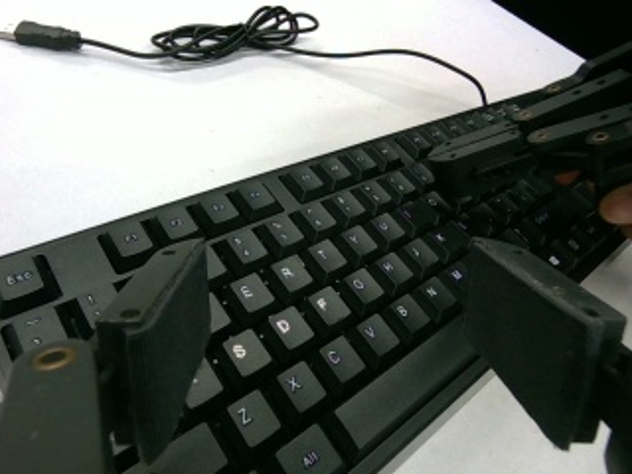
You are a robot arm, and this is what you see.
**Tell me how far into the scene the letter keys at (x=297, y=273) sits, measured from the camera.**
~16.7 cm

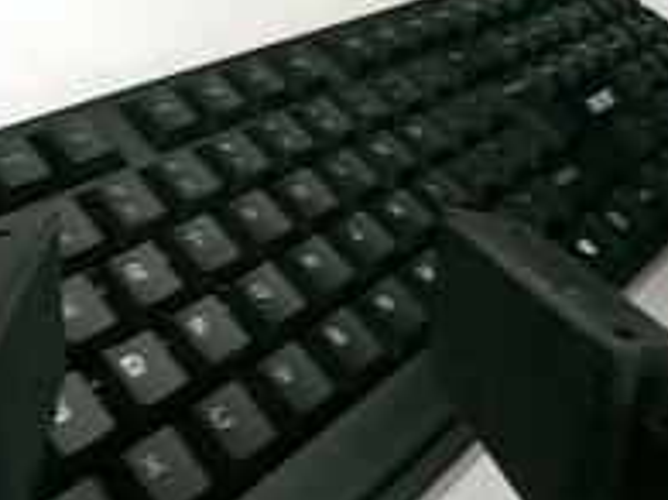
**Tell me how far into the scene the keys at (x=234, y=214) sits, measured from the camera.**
~18.4 cm

